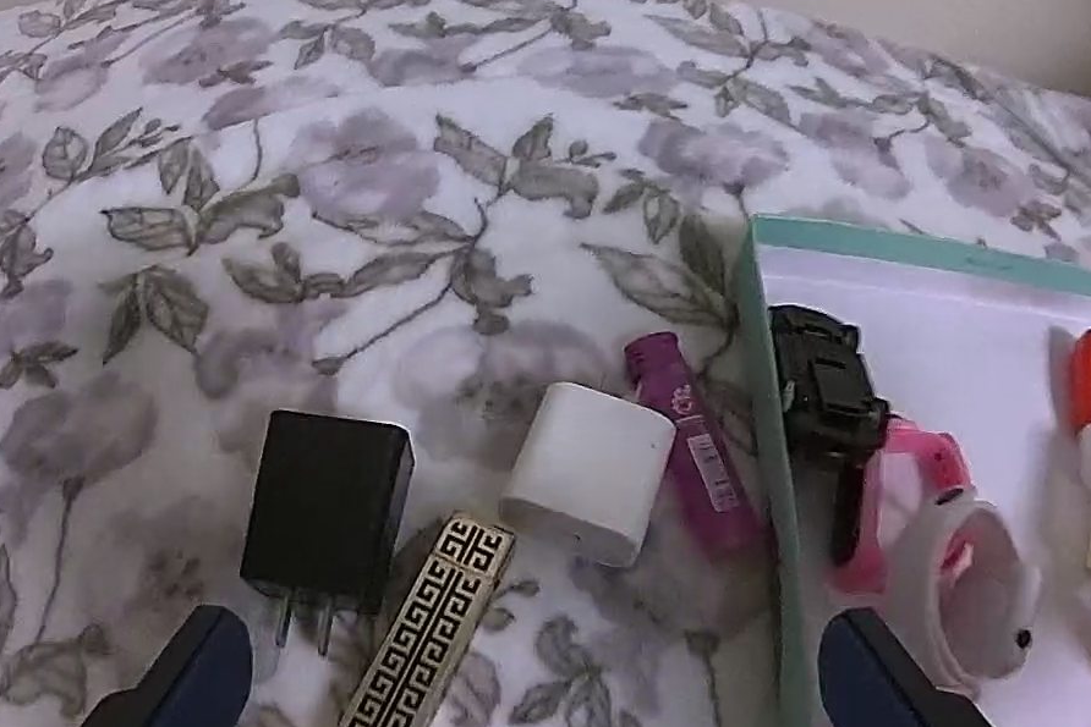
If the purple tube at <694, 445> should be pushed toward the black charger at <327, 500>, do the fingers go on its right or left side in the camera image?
right
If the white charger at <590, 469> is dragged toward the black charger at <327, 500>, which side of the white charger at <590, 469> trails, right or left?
right
